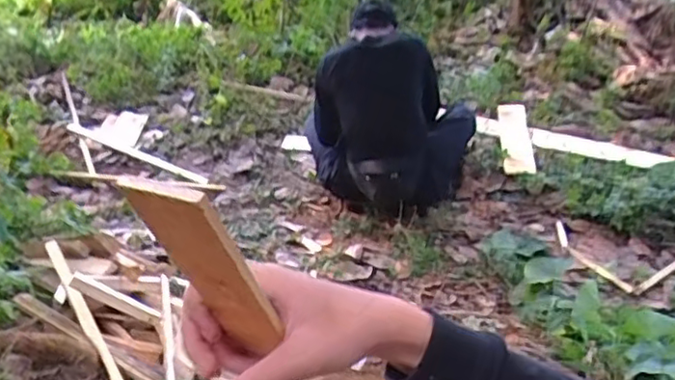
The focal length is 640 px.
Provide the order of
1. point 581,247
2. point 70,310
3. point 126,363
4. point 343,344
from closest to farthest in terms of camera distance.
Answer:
point 343,344 < point 126,363 < point 70,310 < point 581,247

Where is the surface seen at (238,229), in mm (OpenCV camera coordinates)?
(-372, 147, 2410)

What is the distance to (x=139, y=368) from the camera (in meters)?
1.33

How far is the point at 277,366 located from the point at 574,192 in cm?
237.3

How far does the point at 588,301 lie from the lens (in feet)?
5.55

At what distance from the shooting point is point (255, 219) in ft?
8.20

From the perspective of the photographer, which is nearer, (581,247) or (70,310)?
(70,310)

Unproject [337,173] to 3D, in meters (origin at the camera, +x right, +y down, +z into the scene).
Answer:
(-0.002, -0.062, 2.365)

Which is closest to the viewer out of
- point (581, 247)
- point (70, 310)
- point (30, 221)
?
point (70, 310)

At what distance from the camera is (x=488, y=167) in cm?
282.5

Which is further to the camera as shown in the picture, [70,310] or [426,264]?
[426,264]

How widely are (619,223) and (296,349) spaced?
2.16m

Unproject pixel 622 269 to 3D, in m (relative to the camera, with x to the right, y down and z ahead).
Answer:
(0.938, 0.262, 2.107)

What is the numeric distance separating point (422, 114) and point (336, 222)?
53.8 cm

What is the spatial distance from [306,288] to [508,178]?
2.48m

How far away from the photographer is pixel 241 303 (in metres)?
0.36

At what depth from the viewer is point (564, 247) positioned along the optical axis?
7.489ft

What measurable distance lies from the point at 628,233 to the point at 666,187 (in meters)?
0.35

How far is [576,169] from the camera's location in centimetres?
268.0

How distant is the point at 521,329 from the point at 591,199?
973mm

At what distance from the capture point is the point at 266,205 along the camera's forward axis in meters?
2.61

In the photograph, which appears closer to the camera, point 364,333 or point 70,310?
point 364,333

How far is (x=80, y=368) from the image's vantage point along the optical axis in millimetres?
1247
